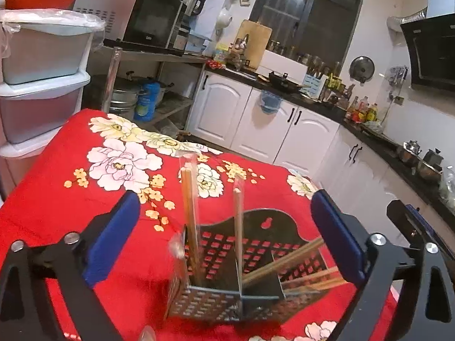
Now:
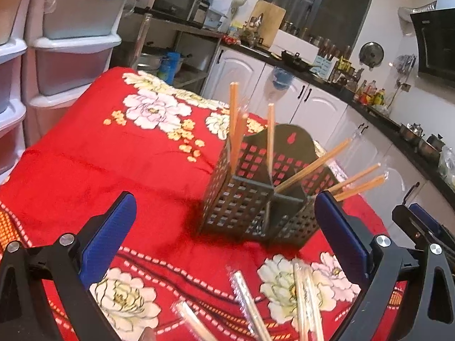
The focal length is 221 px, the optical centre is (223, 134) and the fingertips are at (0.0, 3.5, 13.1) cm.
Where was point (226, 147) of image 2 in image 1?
[187, 235]
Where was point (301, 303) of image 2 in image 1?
out of view
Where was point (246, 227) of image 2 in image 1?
[216, 316]
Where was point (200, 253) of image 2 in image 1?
out of view
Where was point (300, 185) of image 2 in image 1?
[276, 274]
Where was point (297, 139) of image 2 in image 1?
[274, 223]
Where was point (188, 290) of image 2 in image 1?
out of view
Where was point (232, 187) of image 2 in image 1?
[189, 292]
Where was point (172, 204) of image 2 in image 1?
[134, 290]
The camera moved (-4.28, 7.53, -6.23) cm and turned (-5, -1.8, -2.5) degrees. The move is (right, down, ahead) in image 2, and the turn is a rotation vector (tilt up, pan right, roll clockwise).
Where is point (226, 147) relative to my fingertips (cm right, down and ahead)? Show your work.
Same point in image 1: (187, 235)
Lens distortion: too large to triangulate
Depth ≈ 27.1 cm
Right of the camera = (x − centre x) × depth ÷ focal length = (226 − 223) × 27.1 ÷ 221 = 0.4 cm
Down from the camera = (y − centre y) × depth ÷ focal length = (147 − 134) × 27.1 ÷ 221 = 1.6 cm
Offset = (right, down, depth) − fingertips = (0.4, 1.6, 27.1) − (0.0, 3.5, 13.1) = (0.4, -1.9, 14.0) cm
Is that point where the fingertips would close? no
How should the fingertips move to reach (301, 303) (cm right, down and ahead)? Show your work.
Same point in image 1: out of view, so can't triangulate
Depth ≈ 21.1 cm
Right of the camera ≈ 10.0 cm
Down from the camera ≈ 21.9 cm
Offset = (right, down, depth) − fingertips = (10.0, 21.9, 21.1) − (0.0, 3.5, 13.1) = (10.0, 18.4, 8.0) cm
Is that point where the fingertips would close? no
